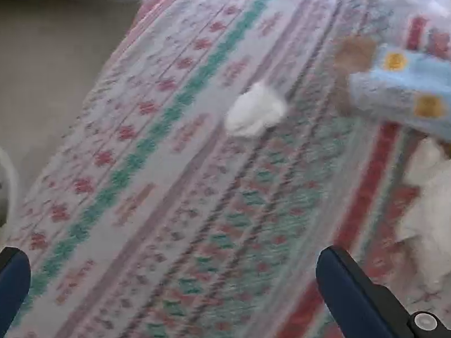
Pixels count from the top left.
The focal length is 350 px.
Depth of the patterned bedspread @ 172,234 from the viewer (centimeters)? 22.3cm.
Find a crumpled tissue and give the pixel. 255,108
